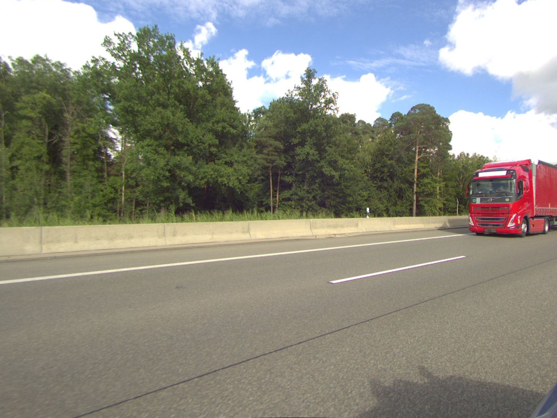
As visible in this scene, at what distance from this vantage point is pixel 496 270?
25.9 ft

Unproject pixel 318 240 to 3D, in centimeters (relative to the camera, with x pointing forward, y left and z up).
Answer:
(1460, -170, -128)

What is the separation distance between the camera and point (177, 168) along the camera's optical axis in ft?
89.1

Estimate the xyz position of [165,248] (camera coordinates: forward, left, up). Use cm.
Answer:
(1161, 372, -125)

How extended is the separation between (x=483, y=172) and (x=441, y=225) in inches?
254

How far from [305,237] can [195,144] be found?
66.0 ft

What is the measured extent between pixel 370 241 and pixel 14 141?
40184 millimetres

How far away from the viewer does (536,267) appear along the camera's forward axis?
322 inches

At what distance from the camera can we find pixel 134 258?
31.0 feet

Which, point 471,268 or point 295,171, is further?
point 295,171

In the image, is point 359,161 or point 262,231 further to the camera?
point 359,161

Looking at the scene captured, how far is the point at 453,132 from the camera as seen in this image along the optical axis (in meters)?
73.9

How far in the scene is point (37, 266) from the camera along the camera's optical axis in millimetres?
8541

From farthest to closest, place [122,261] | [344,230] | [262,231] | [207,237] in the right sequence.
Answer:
[344,230]
[262,231]
[207,237]
[122,261]

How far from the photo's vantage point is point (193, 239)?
12.9 meters

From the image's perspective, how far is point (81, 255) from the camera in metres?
10.1

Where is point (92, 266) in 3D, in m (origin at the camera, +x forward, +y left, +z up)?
(8.40, 4.39, -1.31)

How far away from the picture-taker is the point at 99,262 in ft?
29.3

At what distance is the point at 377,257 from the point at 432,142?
58.6m

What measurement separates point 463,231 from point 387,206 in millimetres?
39597

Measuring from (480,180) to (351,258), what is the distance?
42.2ft

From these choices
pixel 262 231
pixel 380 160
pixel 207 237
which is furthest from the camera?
pixel 380 160

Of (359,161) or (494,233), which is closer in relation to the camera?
(494,233)
